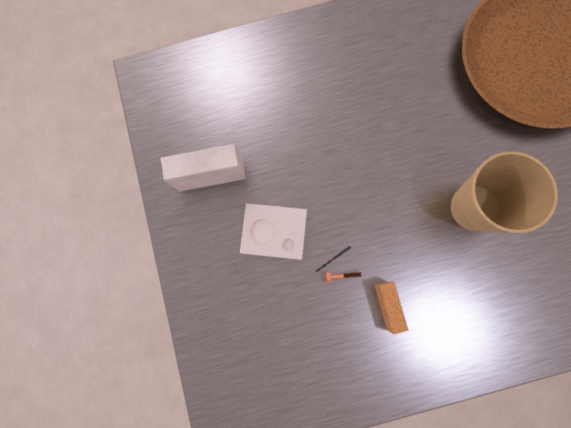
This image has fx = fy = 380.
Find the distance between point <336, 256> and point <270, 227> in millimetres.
about 89 millimeters
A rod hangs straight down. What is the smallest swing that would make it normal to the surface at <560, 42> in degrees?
about 0 deg
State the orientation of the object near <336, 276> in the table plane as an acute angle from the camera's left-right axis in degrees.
about 5 deg
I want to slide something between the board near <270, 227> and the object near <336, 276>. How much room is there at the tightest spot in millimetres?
about 32 millimeters
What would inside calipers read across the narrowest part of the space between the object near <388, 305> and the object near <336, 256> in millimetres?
about 53 millimeters
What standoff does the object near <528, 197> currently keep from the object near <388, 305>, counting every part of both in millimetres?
about 109 millimeters
